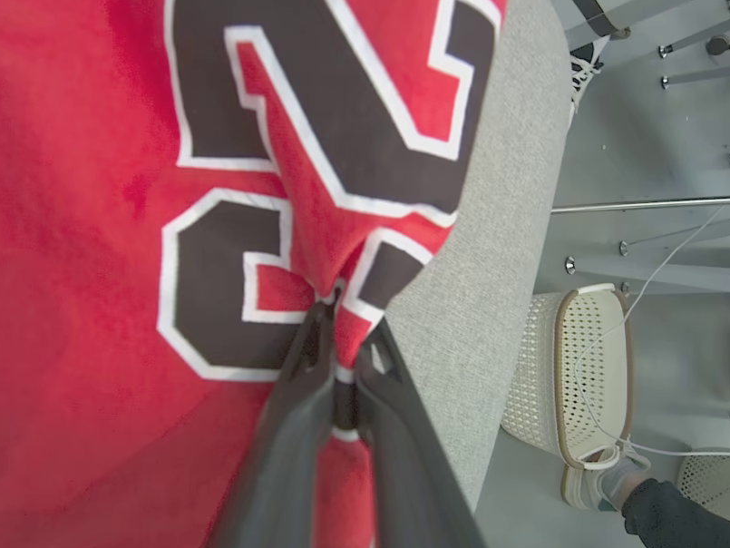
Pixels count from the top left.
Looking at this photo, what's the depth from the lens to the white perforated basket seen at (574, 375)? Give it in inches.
Around 38.0 inches
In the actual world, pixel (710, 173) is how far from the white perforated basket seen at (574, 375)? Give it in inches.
Around 42.4 inches
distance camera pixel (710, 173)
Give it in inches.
Around 61.2 inches
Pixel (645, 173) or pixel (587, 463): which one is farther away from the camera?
Pixel (645, 173)
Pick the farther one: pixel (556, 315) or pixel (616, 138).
Pixel (616, 138)
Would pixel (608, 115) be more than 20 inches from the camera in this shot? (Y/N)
Y
